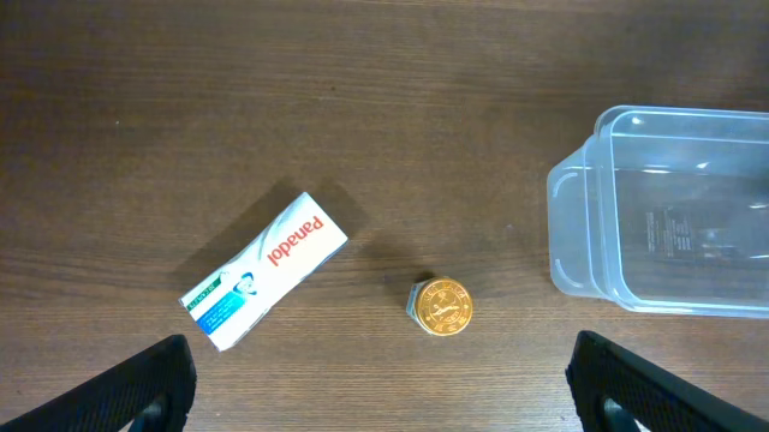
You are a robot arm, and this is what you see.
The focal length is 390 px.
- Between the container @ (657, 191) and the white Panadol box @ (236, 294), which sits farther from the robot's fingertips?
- The container
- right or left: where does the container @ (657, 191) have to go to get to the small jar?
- Left
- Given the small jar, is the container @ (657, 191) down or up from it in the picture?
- Up
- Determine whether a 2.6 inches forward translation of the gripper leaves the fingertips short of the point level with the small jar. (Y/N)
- Y
